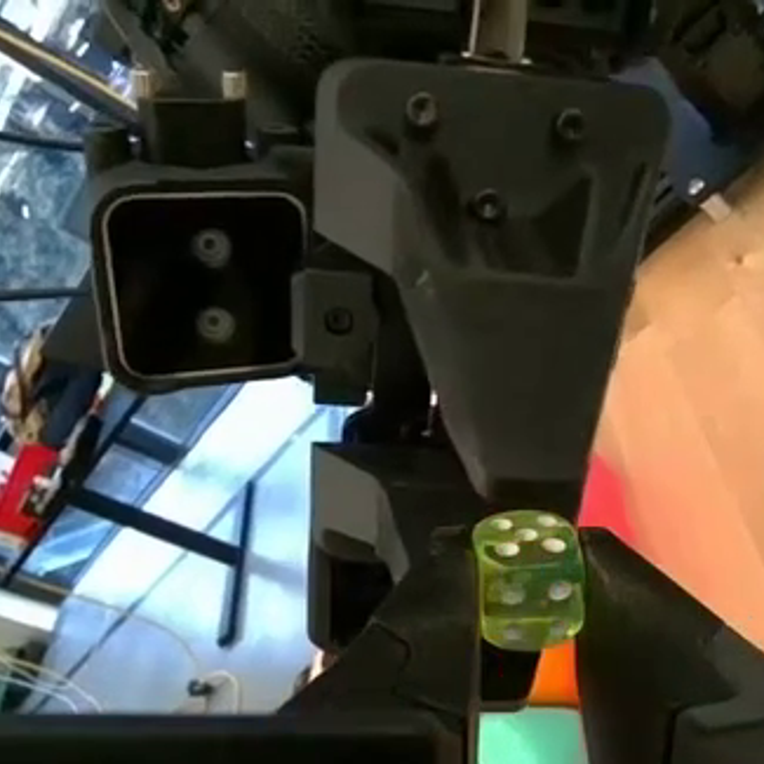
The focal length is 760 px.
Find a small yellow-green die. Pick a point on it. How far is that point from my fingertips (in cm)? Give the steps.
Where the fingertips would meet: pixel (505, 562), depth ≈ 11.0 cm
Small yellow-green die: pixel (527, 584), depth ≈ 9.7 cm
Ahead = object depth − fingertip depth = 9.7 − 11.0 = -1.3 cm
Right of the fingertips ≈ 0.2 cm
Down from the fingertips ≈ 0.1 cm
Total distance = √(ahead² + right² + down²) = √((-1.3)² + 0.2² + 0.1²) = 1.3 cm
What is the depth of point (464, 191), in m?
0.14
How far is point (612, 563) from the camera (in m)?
0.09
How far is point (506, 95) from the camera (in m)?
0.14
